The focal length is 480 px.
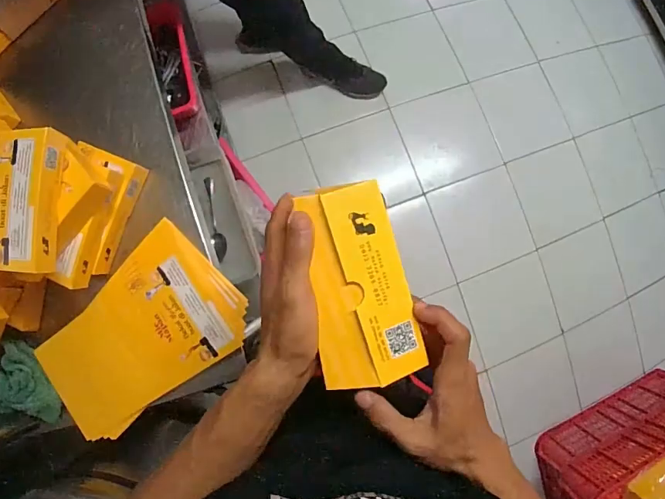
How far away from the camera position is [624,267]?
1470mm

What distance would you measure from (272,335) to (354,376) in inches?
2.85

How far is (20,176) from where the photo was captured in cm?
41.9

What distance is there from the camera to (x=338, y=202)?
13.96 inches

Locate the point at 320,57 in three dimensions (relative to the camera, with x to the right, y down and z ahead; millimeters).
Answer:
(-31, -554, 1298)

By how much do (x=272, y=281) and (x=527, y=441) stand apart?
57.57 inches

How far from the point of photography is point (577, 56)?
4.865 feet

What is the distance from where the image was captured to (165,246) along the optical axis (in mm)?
595

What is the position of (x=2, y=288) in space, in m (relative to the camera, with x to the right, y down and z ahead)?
(-0.438, 0.055, 0.519)

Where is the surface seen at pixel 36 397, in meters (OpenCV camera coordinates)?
(-0.413, 0.211, 0.548)

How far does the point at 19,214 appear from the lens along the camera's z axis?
416 mm

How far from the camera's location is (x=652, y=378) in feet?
4.56

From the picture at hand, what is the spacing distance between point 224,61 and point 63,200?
44.77 inches

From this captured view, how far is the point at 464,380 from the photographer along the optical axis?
1.179 feet

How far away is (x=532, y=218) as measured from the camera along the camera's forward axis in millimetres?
1458

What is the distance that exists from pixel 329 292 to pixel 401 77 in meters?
1.28

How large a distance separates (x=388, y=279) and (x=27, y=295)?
1.678ft
